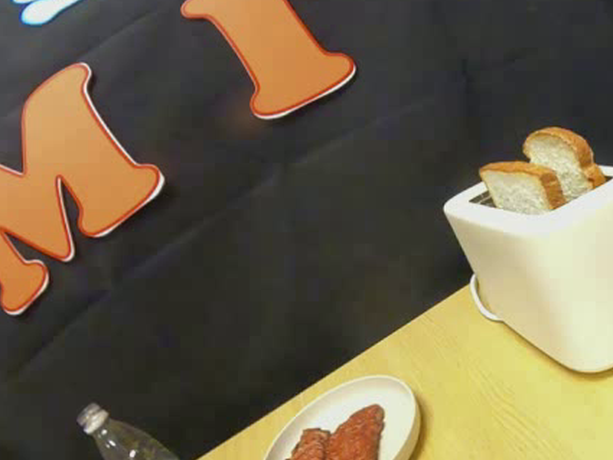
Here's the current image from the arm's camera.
What's the camera's distance to point [326, 13], in meters? Answer: 0.648 meters or so.
How far does point [382, 170] sit from point [329, 117], in meters? Answer: Approximately 0.121 meters.
I'd like the distance from the camera to point [579, 41]. Report lengths in meters. Answer: Roughly 0.631 meters from the viewpoint.
